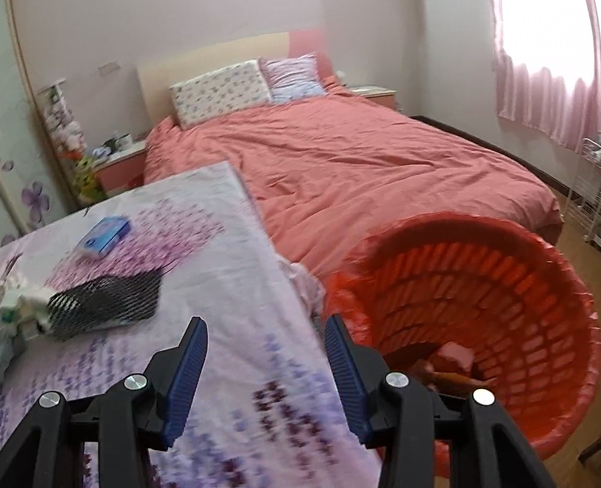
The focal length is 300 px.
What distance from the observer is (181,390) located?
7.7 cm

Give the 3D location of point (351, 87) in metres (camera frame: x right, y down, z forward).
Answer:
(0.471, -1.364, 2.383)

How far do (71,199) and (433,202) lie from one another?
8.251 feet

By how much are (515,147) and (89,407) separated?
9.045 ft

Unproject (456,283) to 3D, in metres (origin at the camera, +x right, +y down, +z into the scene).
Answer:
(0.202, 0.050, 0.353)

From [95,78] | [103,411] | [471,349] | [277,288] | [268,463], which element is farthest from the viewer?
[95,78]

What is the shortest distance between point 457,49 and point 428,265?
2.73 meters

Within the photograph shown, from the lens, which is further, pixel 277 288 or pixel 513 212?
pixel 513 212

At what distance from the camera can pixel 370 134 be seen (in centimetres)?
129.0

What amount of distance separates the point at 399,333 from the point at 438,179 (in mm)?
657

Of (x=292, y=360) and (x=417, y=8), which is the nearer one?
(x=292, y=360)

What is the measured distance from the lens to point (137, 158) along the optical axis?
173.1 centimetres

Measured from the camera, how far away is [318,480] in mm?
128

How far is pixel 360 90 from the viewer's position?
2.25m

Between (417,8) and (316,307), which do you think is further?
(417,8)

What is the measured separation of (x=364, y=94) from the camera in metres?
2.14

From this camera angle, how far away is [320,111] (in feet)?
5.53

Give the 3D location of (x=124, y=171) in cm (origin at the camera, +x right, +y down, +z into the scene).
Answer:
(-116.5, -49.8, 174.4)

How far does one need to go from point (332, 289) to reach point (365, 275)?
47 mm

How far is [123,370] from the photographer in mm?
192

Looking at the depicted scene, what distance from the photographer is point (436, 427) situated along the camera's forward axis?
0.07 m

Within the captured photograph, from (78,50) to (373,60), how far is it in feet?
8.05

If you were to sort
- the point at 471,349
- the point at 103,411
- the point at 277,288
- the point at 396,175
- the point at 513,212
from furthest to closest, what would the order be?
the point at 396,175 → the point at 513,212 → the point at 471,349 → the point at 277,288 → the point at 103,411
